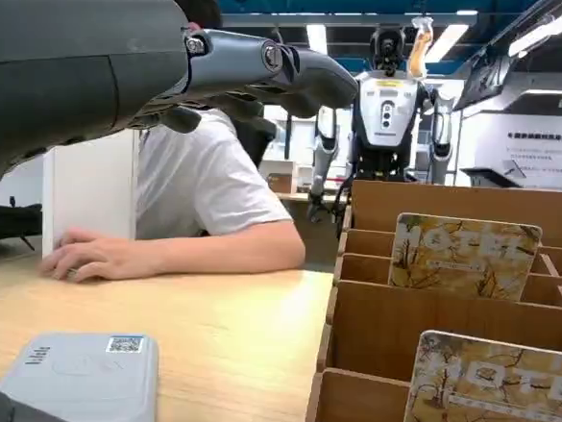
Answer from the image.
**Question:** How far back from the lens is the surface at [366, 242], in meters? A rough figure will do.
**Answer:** 0.22 m

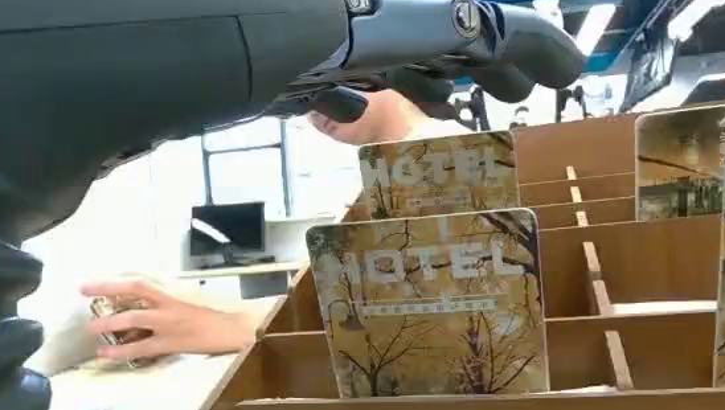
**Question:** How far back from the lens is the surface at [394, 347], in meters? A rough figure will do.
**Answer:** 0.13 m

